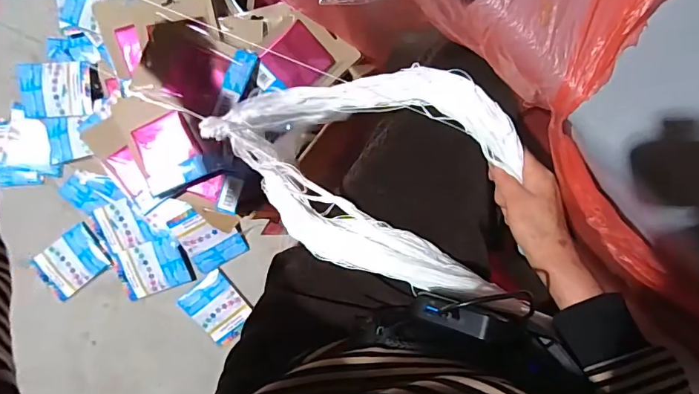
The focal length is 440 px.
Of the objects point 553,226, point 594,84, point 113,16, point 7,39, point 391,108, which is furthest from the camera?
point 7,39

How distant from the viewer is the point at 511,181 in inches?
17.14

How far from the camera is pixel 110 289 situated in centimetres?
105.5

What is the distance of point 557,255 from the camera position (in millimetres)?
401

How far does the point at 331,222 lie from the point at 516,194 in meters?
0.183

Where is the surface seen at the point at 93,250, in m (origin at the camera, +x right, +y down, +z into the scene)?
(-0.574, 0.119, 1.035)

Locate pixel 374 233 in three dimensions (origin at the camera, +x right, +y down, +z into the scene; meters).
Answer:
(0.025, 0.033, 0.415)

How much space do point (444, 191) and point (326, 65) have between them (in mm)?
329

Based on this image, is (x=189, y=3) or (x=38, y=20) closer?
(x=189, y=3)

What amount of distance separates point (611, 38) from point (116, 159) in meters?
0.639

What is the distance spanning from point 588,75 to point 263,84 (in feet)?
1.550

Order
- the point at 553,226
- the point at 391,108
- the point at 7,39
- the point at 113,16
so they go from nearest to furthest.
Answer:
the point at 553,226
the point at 391,108
the point at 113,16
the point at 7,39

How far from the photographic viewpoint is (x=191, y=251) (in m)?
1.000

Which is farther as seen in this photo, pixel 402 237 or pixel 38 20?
pixel 38 20

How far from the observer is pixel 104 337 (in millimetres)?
1051

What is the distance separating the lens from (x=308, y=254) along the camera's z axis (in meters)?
0.442

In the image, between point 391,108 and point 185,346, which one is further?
point 185,346

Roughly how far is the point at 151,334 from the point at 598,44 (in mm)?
1086

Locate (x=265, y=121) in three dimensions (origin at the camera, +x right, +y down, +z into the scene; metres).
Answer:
(-0.090, -0.083, 0.480)

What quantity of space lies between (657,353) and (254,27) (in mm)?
634

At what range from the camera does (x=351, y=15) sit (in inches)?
25.37

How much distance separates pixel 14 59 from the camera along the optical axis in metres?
0.976

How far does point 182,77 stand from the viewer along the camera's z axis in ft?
2.053
